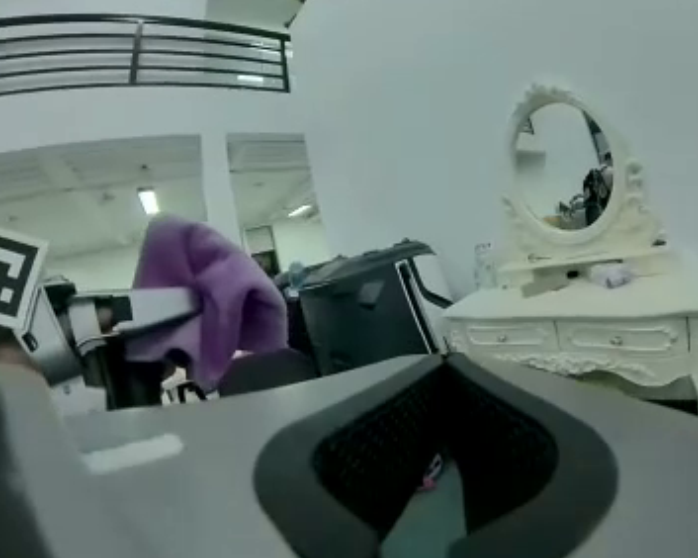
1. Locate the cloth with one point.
column 202, row 278
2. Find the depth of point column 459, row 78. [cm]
About 120.9 centimeters.
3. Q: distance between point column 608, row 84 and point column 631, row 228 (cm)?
About 58.3 centimeters.
